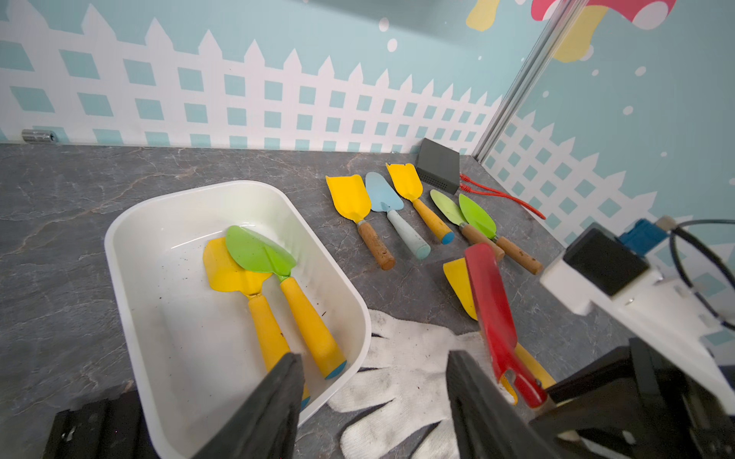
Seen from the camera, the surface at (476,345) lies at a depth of 32 centimetres.
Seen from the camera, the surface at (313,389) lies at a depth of 24 centimetres.
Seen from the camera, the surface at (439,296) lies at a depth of 37 centimetres.
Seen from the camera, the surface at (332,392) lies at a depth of 19 centimetres.
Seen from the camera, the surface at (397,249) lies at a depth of 41 centimetres.
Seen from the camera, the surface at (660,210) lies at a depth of 48 centimetres.
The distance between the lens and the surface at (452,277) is 37 centimetres.
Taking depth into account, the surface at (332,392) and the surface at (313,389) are 6 centimetres apart.
